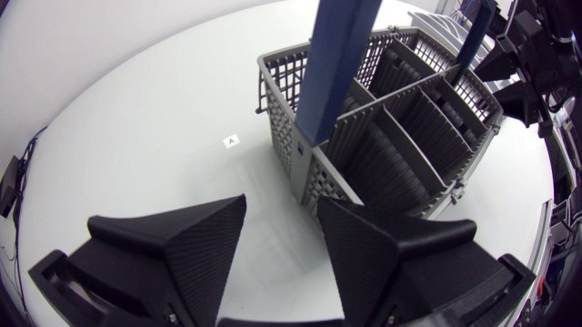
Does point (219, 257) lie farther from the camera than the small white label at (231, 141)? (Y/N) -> N
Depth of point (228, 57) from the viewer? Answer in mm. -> 331 millimeters, roughly.
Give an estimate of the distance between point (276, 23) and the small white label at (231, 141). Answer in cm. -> 31.3 centimeters
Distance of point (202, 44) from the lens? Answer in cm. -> Roughly 36.1 centimeters from the viewpoint.
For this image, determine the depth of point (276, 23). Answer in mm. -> 397 millimeters or so.
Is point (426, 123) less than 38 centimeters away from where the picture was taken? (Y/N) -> Y
